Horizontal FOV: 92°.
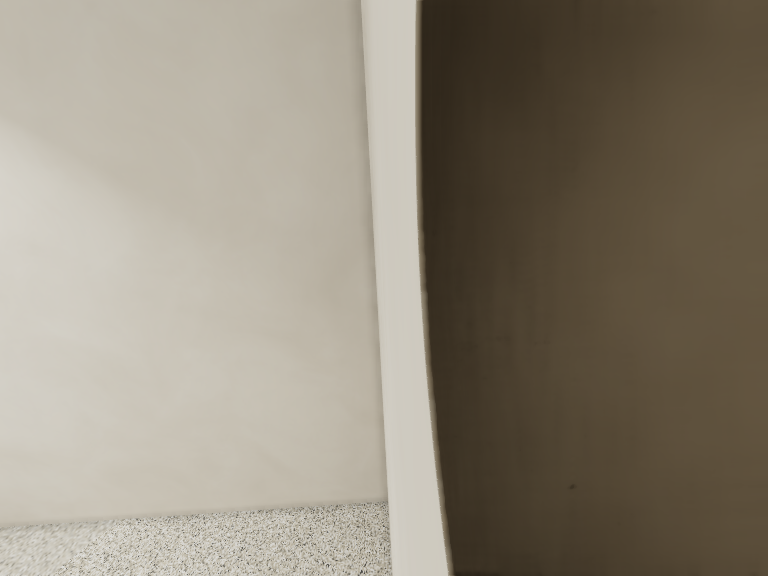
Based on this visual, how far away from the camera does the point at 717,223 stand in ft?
0.293

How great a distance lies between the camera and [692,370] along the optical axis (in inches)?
3.89

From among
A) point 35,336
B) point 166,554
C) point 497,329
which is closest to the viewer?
point 497,329

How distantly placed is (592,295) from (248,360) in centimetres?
138.9

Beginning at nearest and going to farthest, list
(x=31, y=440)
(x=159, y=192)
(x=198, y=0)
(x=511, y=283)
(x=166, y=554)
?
(x=511, y=283), (x=198, y=0), (x=159, y=192), (x=31, y=440), (x=166, y=554)

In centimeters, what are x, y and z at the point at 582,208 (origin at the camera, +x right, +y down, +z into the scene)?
(7.8, -3.1, 14.6)

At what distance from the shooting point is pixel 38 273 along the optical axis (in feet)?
3.861

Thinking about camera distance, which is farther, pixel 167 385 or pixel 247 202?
pixel 167 385

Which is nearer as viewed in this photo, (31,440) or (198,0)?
(198,0)

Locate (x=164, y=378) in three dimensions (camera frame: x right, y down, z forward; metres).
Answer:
(-0.821, 0.339, 1.399)

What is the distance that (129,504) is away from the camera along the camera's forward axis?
174.5 cm

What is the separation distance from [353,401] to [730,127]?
1.510m

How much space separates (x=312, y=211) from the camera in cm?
112.2

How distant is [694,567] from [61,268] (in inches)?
60.54

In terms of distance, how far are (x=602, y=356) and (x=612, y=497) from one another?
0.052 metres

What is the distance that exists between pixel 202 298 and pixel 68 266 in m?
0.403

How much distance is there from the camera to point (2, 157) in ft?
3.321

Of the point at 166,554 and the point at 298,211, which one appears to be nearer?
the point at 298,211

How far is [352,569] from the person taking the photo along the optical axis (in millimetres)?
1572

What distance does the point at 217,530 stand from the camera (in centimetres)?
173.3

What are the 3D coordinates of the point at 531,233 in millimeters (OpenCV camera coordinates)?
(77, -28, 195)

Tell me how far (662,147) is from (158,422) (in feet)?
5.932

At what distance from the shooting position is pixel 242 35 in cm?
90.7
